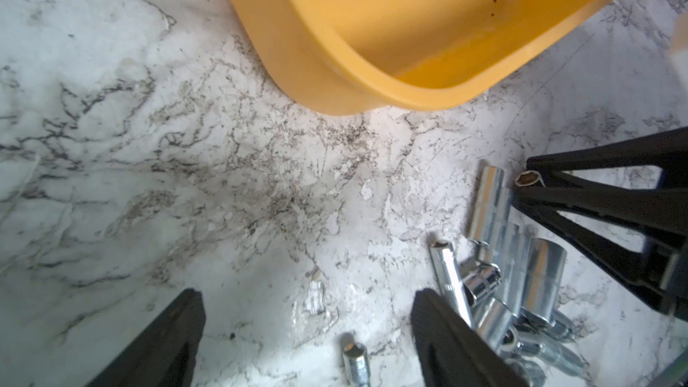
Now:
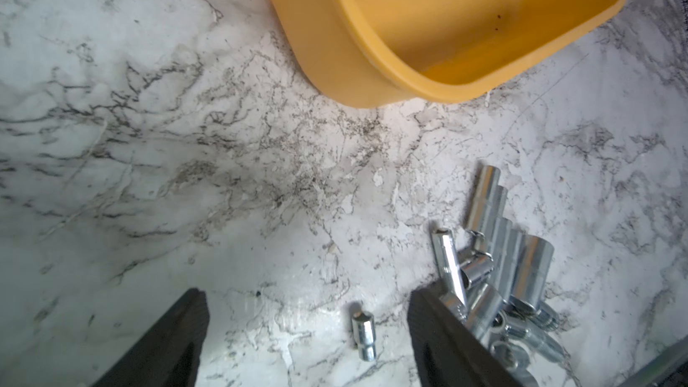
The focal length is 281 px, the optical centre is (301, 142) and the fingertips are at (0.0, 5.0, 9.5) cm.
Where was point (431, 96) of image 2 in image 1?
[411, 104]
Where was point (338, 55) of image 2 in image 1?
[305, 62]
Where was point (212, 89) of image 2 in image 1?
[167, 106]
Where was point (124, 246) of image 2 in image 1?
[66, 299]
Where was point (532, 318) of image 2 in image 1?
[546, 330]
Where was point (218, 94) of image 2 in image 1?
[174, 112]
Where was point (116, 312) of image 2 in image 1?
[61, 377]
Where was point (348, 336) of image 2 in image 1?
[339, 372]
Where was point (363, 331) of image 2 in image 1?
[355, 368]
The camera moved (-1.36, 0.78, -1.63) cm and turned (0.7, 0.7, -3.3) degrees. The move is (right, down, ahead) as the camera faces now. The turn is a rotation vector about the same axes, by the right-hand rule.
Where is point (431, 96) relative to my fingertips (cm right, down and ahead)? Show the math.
In image 1: (411, 104)
Lens distortion: small
Without the rotation = (411, 104) rotated by (-0.7, -0.7, 3.3) degrees = (409, 114)
Disparity in x = 409 − 431 = -22 px
Pixels from centre = 409 − 301 = 108 px
Depth = (focal length × move right − pixels from centre × move ahead) ÷ disparity = (281 × (-1.36) − 108 × (-1.63)) ÷ (-22) = (-382.16 − (-176.04)) ÷ (-22) = -206.12 ÷ (-22) = 9.4 cm
Right of the camera ≈ 4.4 cm
Down from the camera ≈ -1.4 cm
From the fingertips = (right, down, depth) − fingertips = (4.4, -1.4, 9.4) − (0.0, 5.0, 9.5) = (4.4, -6.4, -0.1) cm
Would the fingertips close on that exact spot? no
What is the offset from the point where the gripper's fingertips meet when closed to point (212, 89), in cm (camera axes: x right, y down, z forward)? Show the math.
In image 1: (167, 106)
Lens distortion: small
Without the rotation = (167, 106) rotated by (-0.7, -0.7, 3.3) degrees = (165, 102)
Disparity in x = 165 − 212 = -47 px
Pixels from centre = 165 − 301 = -136 px
Depth = (focal length × move right − pixels from centre × move ahead) ÷ disparity = (281 × (-1.36) − (-136) × (-1.63)) ÷ (-47) = (-382.16 − 221.68) ÷ (-47) = -603.84 ÷ (-47) = 12.8 cm
Right of the camera = (x − centre x) × depth ÷ focal length = (212 − 301) × 12.8 ÷ 281 = -4.1 cm
Down from the camera = (y − centre y) × depth ÷ focal length = (89 − 142) × 12.8 ÷ 281 = -2.4 cm
From the fingertips = (right, down, depth) − fingertips = (-4.1, -2.4, 12.8) − (0.0, 5.0, 9.5) = (-4.1, -7.4, 3.3) cm
Would the fingertips close on that exact spot? no
